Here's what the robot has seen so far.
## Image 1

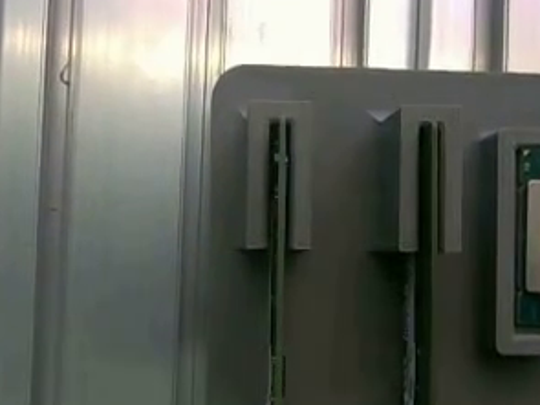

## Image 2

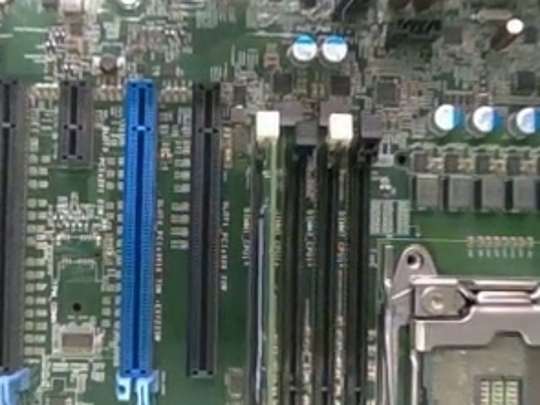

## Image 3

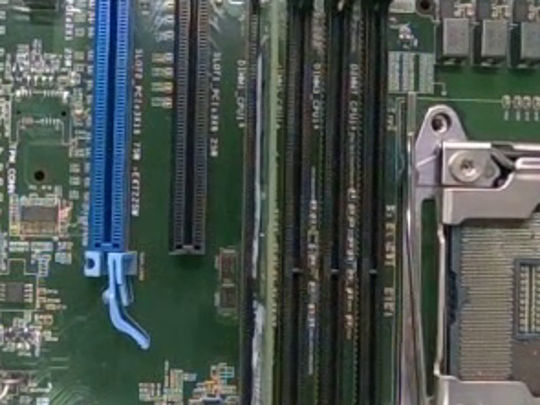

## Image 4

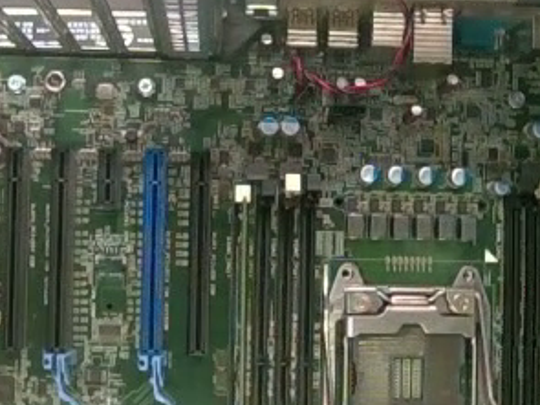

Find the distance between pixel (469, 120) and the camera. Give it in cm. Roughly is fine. 34
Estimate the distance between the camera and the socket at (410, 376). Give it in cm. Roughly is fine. 33
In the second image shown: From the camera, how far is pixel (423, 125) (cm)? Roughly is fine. 24
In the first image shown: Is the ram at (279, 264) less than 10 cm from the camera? No.
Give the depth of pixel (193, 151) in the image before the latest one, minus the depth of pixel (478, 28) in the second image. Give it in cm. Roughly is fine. -5
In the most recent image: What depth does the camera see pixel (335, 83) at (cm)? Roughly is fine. 33
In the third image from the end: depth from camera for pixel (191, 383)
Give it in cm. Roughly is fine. 23
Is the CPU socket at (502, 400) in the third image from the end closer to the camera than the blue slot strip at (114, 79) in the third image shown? No.
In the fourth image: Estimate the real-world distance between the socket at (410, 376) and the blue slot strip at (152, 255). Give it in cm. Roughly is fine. 13
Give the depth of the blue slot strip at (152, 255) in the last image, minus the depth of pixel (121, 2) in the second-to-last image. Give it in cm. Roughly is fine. 13
